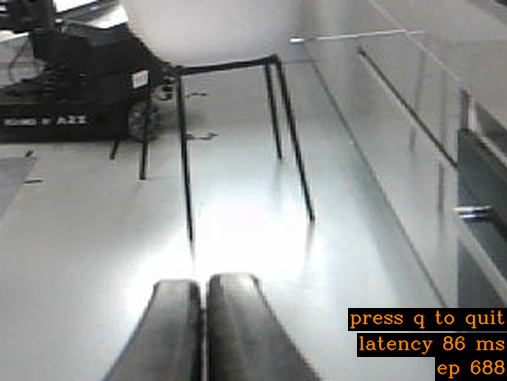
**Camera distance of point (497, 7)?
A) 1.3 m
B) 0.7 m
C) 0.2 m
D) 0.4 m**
A

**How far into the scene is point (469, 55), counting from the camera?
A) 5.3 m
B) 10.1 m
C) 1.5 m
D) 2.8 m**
C

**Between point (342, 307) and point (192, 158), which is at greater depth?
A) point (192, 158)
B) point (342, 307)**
A

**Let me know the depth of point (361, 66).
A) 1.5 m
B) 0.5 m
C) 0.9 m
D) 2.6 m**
D

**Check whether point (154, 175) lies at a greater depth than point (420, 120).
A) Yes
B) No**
A

